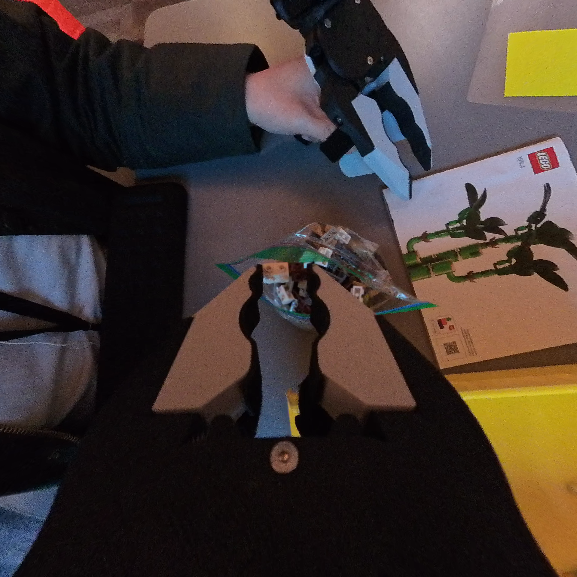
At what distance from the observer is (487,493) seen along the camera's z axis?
0.158ft

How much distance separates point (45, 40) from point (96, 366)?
348 mm

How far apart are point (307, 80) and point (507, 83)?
0.229m

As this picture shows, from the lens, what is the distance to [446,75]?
0.908 feet

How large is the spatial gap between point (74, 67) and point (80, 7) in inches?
82.01

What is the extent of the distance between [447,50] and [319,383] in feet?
1.338

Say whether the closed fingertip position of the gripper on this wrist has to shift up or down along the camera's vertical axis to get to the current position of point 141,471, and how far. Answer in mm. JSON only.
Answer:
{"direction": "down", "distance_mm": 50}

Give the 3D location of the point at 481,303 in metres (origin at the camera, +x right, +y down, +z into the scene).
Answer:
(0.192, 0.015, 0.240)

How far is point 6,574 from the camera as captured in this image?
1029 millimetres

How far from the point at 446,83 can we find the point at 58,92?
0.420 metres

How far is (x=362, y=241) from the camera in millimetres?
219

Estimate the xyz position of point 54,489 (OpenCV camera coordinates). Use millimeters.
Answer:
(-374, 322, 388)

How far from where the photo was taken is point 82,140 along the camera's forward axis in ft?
0.932

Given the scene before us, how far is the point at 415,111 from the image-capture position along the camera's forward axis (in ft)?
0.735

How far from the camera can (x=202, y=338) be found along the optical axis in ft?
0.277

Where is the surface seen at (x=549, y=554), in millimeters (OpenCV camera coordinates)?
(223, 227, 207)

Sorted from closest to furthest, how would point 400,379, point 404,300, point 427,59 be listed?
1. point 400,379
2. point 404,300
3. point 427,59

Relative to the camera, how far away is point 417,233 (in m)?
0.259

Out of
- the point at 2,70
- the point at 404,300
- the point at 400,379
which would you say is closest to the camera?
the point at 400,379

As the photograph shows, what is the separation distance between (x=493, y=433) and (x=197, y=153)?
0.425 metres

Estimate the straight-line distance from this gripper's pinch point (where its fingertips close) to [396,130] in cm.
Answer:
20.4

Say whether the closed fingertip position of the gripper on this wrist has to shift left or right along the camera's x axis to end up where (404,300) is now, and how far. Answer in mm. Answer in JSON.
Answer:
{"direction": "right", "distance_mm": 84}

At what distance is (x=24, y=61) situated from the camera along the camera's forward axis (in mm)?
228

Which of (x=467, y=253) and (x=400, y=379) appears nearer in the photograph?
(x=400, y=379)

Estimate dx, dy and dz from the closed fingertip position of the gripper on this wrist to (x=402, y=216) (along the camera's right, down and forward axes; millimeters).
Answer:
(126, -66, 111)

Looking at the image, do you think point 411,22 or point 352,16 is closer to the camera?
point 352,16

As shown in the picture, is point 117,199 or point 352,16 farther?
point 117,199
